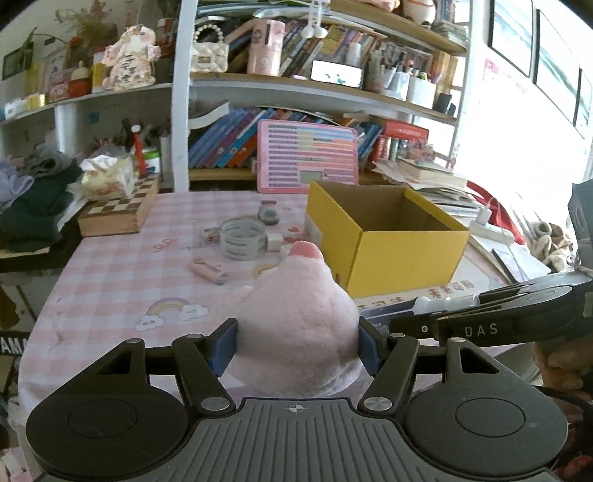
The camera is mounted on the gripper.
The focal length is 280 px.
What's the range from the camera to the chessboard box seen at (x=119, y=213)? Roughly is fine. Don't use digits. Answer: Forty-eight centimetres
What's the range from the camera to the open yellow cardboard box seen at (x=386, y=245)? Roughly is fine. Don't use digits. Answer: Thirty-eight centimetres
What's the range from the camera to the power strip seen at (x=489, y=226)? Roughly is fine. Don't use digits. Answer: Seventy centimetres
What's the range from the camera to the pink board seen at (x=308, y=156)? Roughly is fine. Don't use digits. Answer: Seventy-eight centimetres
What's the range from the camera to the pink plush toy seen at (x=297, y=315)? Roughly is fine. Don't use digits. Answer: Twelve centimetres
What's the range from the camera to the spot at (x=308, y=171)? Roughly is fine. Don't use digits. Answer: Seventy-nine centimetres
